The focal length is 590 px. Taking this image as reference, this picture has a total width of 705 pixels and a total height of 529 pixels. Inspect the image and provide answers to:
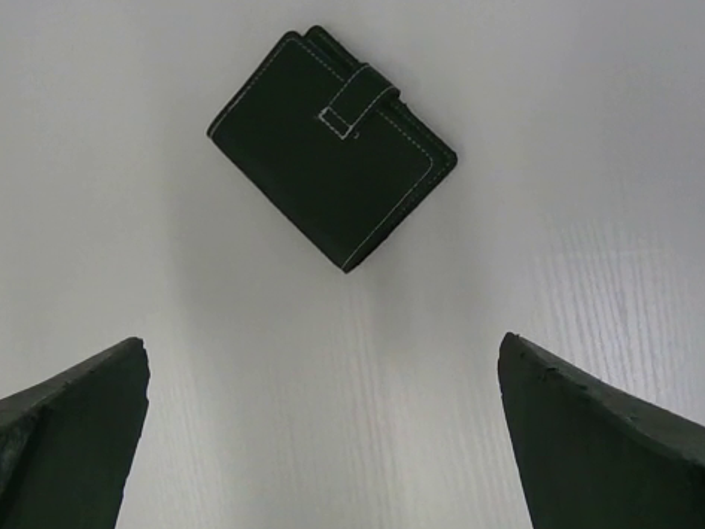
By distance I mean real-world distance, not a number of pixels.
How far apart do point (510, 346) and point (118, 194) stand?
259 mm

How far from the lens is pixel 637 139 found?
0.889 feet

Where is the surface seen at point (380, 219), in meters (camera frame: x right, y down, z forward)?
(0.014, -0.022, 0.285)

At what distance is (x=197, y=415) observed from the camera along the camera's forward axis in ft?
1.042

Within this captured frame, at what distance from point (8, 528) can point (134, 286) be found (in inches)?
10.10

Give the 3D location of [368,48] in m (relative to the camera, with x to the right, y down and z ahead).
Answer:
(0.008, -0.110, 0.298)

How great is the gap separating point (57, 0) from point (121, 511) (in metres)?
0.300

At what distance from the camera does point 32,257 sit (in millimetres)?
341

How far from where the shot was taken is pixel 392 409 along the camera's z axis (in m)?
0.295

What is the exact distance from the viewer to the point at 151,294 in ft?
1.063

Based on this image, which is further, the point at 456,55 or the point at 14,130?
the point at 14,130

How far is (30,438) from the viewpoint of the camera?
8.8 cm

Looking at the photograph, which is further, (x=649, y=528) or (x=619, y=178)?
(x=619, y=178)

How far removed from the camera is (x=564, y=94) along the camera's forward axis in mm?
278

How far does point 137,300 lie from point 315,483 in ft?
0.461

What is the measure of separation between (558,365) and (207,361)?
0.756 ft

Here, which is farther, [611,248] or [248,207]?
[248,207]

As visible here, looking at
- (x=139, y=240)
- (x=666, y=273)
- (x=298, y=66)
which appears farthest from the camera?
(x=139, y=240)

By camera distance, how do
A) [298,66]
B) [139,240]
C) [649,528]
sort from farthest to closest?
[139,240] → [298,66] → [649,528]

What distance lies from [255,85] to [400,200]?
0.314 ft

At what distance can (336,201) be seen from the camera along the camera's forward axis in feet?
0.951

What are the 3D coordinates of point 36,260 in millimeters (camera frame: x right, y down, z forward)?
(-188, -3, 341)

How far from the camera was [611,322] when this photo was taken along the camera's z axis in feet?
0.896
